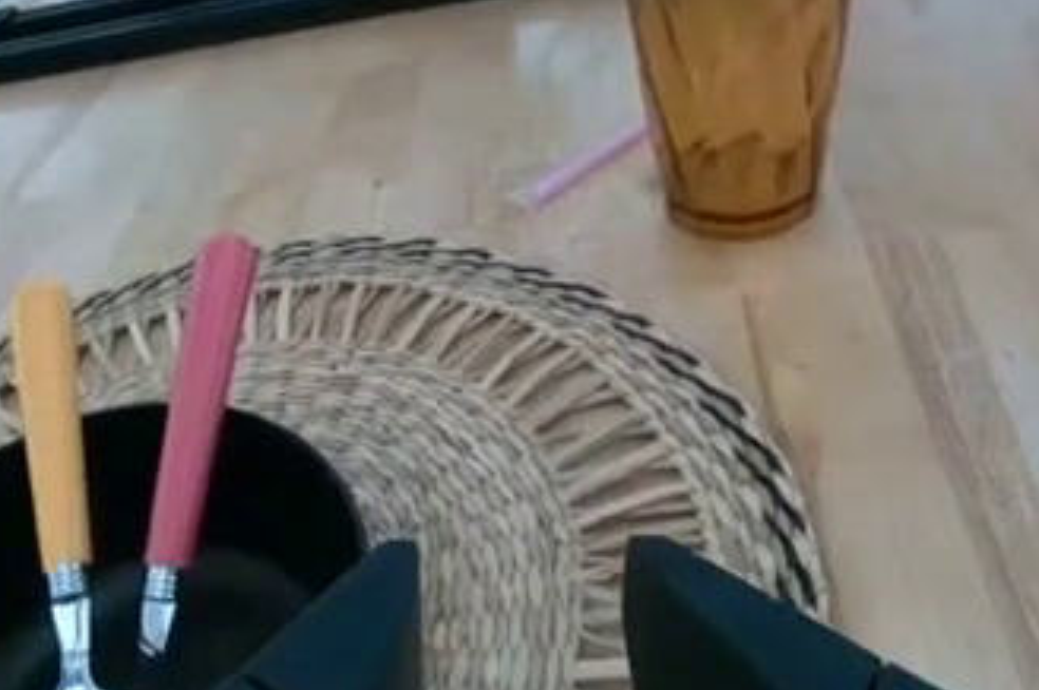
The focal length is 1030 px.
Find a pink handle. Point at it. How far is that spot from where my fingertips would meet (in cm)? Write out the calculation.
Where the fingertips would meet: at (515, 574), depth ≈ 11.0 cm
Pink handle: at (194, 416), depth ≈ 28.6 cm
Ahead = object depth - fingertip depth = 28.6 - 11.0 = 17.6 cm
Right of the fingertips ≈ -7.3 cm
Down from the fingertips ≈ -1.3 cm
Distance = √(ahead² + right² + down²) = √(17.6² + (-7.3)² + (-1.3)²) = 19.1 cm
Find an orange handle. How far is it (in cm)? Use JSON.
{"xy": [45, 432], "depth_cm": 29.4}
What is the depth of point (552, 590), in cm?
29.9
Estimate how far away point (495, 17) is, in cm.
59.2
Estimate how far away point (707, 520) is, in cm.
30.5
